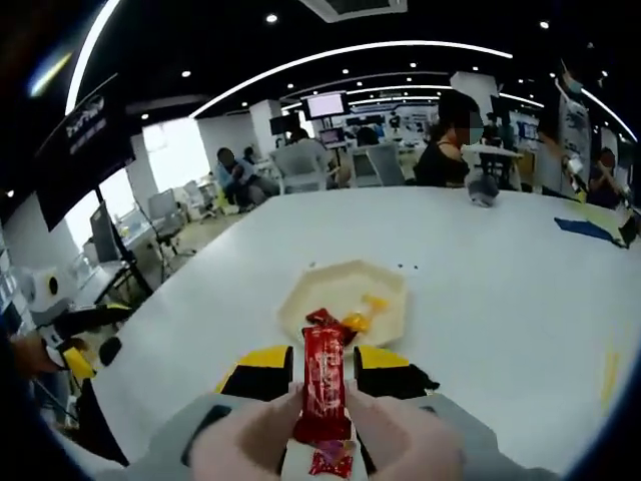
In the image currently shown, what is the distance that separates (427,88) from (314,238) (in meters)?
6.587

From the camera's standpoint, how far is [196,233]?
3329 millimetres

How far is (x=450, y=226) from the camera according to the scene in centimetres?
51.4

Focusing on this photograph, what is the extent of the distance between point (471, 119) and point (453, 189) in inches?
13.41

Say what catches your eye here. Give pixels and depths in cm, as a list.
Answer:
- cream octagonal container (312, 301): 37.8 cm
- long red snack packet (324, 389): 9.6 cm
- yellow sweet (358, 323): 29.7 cm

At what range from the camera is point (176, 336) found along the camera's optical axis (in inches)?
13.61

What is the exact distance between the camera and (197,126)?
13.666 feet

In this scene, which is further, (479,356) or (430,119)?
(430,119)

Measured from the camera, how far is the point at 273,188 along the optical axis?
8.104 feet

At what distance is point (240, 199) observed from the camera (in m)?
2.448

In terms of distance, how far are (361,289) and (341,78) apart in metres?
5.882

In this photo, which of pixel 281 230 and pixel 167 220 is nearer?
pixel 281 230

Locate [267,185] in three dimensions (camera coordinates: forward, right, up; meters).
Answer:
(2.470, -0.693, 0.767)

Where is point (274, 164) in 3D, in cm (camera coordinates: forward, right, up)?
(181.8, -45.5, 77.0)

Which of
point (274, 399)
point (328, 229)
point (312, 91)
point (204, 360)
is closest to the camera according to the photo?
point (274, 399)

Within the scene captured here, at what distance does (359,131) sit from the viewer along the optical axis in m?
1.613

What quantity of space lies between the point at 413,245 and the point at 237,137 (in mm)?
6507

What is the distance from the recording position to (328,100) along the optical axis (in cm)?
224.8
